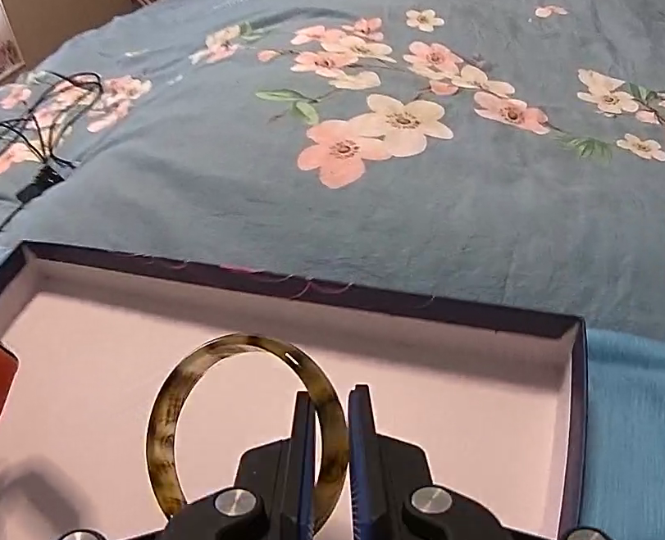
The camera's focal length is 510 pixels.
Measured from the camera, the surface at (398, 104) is 47 cm away.
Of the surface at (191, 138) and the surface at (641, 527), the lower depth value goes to the surface at (641, 527).
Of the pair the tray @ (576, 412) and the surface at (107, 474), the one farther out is the surface at (107, 474).
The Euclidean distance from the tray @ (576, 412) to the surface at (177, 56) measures 86 cm.
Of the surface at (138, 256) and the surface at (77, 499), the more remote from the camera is the surface at (138, 256).
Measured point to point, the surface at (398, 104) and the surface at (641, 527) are 42 cm apart.
